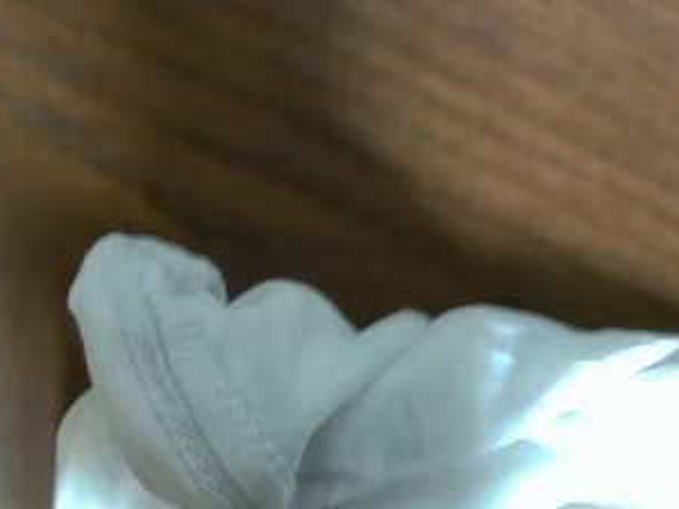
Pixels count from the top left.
Seen from the camera, point (457, 466) lies at a depth of 16.7 centimetres.
The 3D distance between point (357, 167) and point (548, 157) comes to 6.0 centimetres.
The camera's distance to point (548, 157) comes out to 22.1 centimetres.
Relative to the camera, point (527, 42) sits at a depth of 22.3 centimetres.
The range from the camera to point (357, 167) is 19.8 centimetres.
Judging by eye, point (284, 260) is 18.8 centimetres from the camera.
